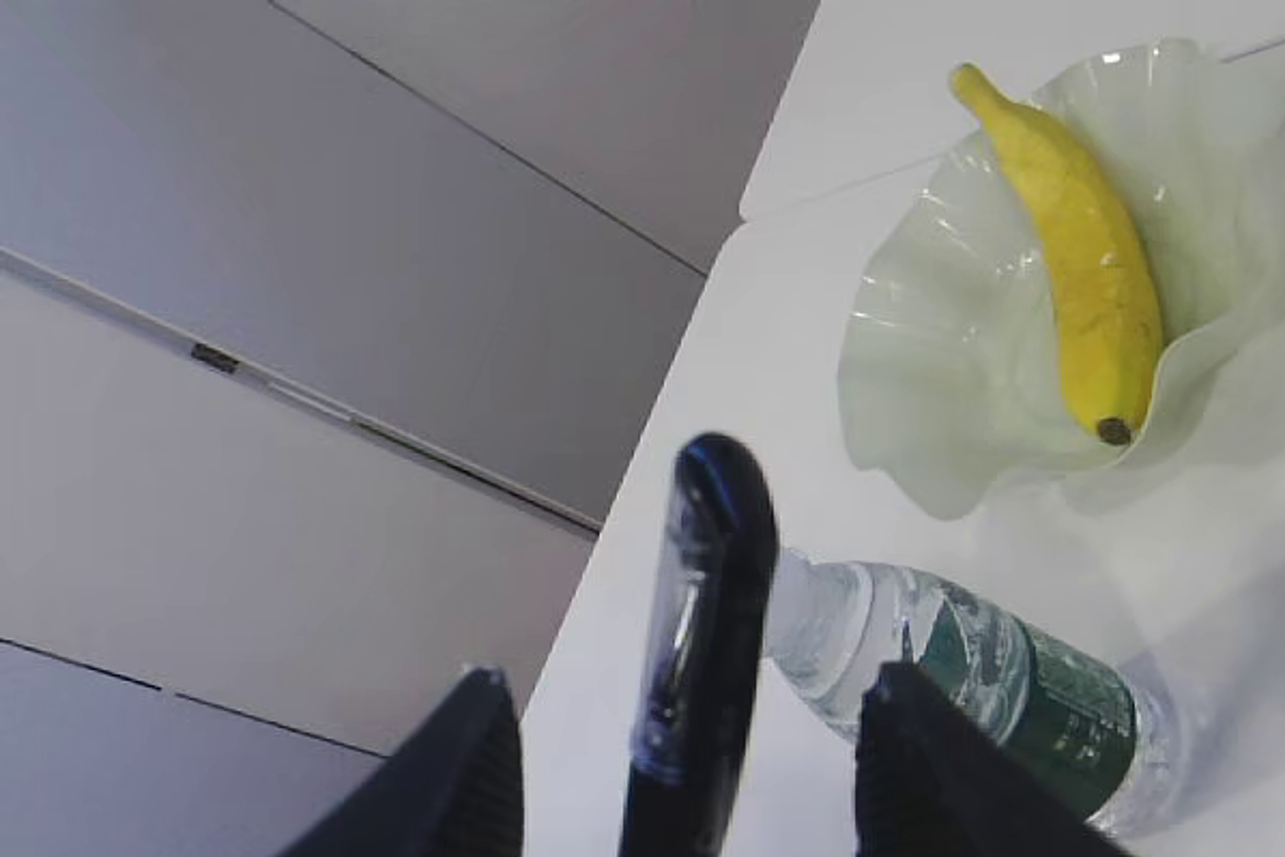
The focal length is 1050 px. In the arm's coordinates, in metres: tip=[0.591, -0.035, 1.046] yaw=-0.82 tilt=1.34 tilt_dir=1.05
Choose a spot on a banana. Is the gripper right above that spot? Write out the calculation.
Banana: pixel (1075, 239)
Where the gripper would land: below the image
Error right in the image ≈ -0.011 m
Error up in the image ≈ 0.331 m
Image right, in the arm's axes = (cos(yaw), sin(yaw)) = (cos(-0.82), sin(-0.82)) = (0.682, -0.731)
Image up, in the arm's axes = (-sin(yaw), cos(yaw)) = (0.731, 0.682)
Move = error right * image right + error up * image up = -0.011 * (0.682, -0.731) + 0.331 * (0.731, 0.682) = (0.234, 0.234) m
New position = tip + move = (0.591, -0.035) + (0.234, 0.234) = (0.825, 0.199) m
Length of the move = sqrt(0.234^2 + 0.234^2) = 0.331 m
Lined up (within 0.02 m)? 0.331 >= 0.02, so no
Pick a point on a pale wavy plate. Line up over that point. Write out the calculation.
Pale wavy plate: pixel (925, 411)
Where the gripper would land: below the image
Error right in the image ≈ -0.110 m
Error up in the image ≈ 0.310 m
Image right, in the arm's axes = (cos(yaw), sin(yaw)) = (cos(-0.82), sin(-0.82)) = (0.682, -0.731)
Image up, in the arm's axes = (-sin(yaw), cos(yaw)) = (0.731, 0.682)
Move = error right * image right + error up * image up = -0.110 * (0.682, -0.731) + 0.310 * (0.731, 0.682) = (0.152, 0.292) m
New position = tip + move = (0.591, -0.035) + (0.152, 0.292) = (0.743, 0.257) m
Length of the move = sqrt(0.152^2 + 0.292^2) = 0.329 m
Already lined up (within 0.02 m)? 0.329 >= 0.02, so no
